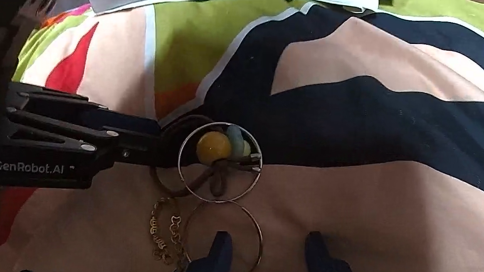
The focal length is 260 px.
Operator: Set the gripper width for the yellow bead located at (x=213, y=146): how wide is it? A rough figure will do.
Robot: about 2 centimetres
